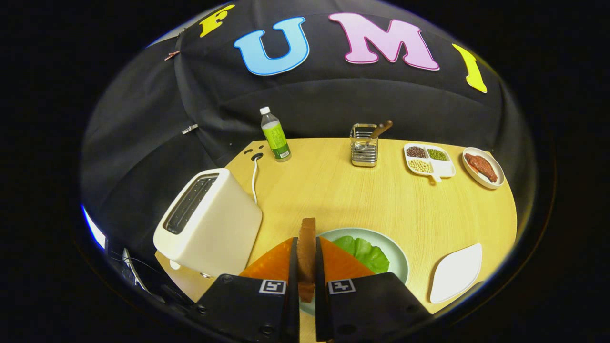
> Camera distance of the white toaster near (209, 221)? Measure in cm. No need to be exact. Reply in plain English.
Maybe 18 cm.
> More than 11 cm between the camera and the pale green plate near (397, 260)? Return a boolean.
true
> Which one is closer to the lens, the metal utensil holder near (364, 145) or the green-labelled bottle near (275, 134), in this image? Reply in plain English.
Looks like the metal utensil holder.
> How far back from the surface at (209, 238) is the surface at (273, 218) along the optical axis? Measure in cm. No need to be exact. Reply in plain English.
I'd say 16 cm.
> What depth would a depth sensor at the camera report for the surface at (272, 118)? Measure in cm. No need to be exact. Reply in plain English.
Its depth is about 44 cm.
